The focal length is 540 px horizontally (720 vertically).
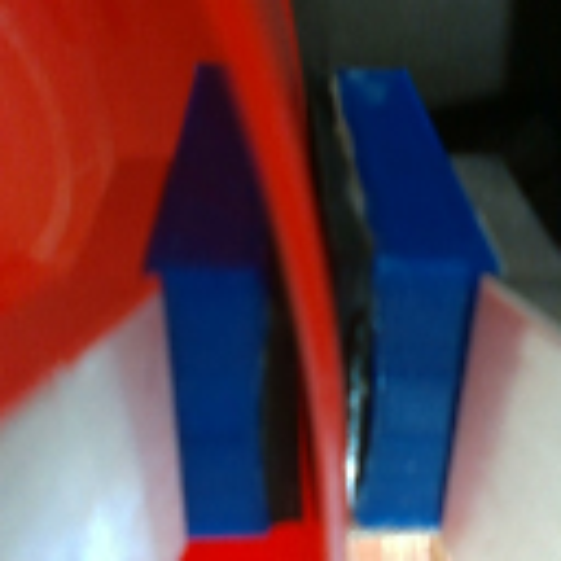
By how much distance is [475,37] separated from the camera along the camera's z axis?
0.265 metres

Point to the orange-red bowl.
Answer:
(89, 199)
